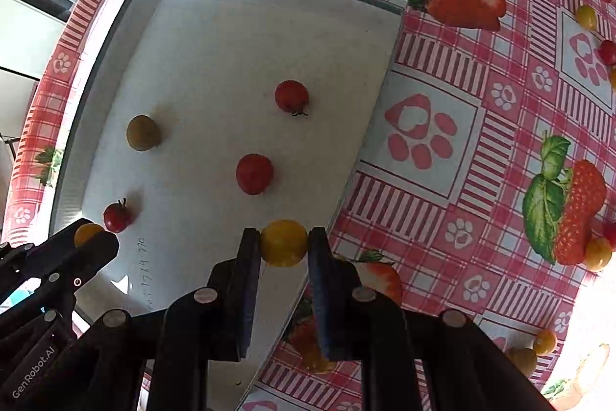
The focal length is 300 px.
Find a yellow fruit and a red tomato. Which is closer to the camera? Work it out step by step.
Yellow fruit: at (283, 240), depth ~ 11.0 cm
Red tomato: at (255, 169), depth ~ 17.1 cm
Compare the depths: 11.0 < 17.1
Closer to the camera: yellow fruit
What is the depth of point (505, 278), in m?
0.144
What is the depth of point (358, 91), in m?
0.176
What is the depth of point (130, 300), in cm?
20.9
